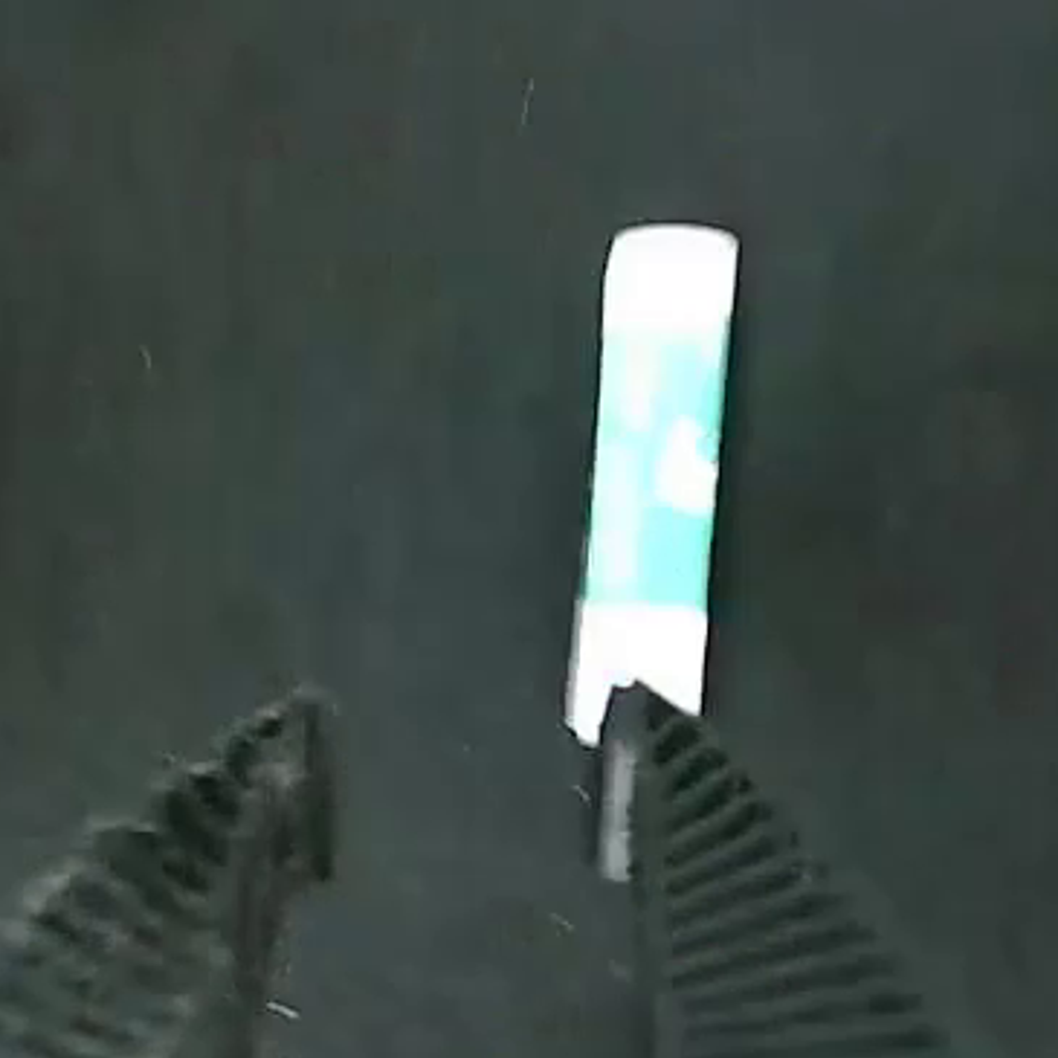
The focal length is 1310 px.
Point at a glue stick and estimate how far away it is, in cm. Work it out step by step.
Position in the image: (656, 476)
Edges: (593, 481), (717, 492)
Size in the image = √((717 − 593)² + (492 − 481)²) = 124 px
Actual size ≈ 1.9 cm
Depth = focal length × actual size / size in the image = 1310 × 1.9 / 124 = 20.1 cm
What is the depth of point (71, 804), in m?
0.209
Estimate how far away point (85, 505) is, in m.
0.207
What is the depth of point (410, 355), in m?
0.213
